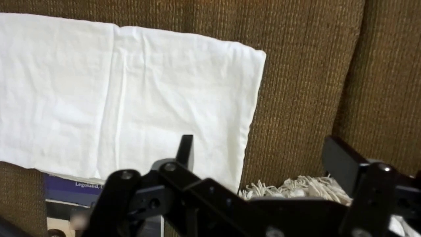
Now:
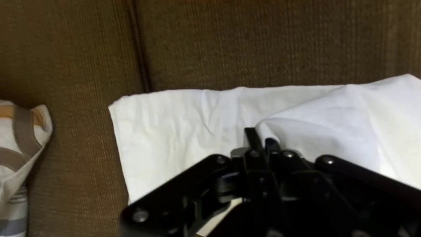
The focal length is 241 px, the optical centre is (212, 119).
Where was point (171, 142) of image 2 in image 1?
out of view
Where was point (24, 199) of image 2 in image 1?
out of view
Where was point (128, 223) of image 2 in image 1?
on the gripper
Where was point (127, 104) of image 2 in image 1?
out of view
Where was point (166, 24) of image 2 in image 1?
out of view
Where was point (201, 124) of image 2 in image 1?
out of view
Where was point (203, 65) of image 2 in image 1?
out of view
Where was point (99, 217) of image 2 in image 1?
out of view
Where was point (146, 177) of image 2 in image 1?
out of view
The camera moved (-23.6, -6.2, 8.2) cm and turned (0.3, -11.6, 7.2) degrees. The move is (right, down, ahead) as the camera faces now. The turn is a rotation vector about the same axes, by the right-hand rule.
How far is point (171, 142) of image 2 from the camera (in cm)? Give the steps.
Match in image 1: out of view, so can't triangulate
Estimated depth ≈ 28.6 cm
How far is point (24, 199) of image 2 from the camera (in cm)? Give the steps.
Match in image 1: out of view, so can't triangulate
Estimated depth ≈ 38.6 cm
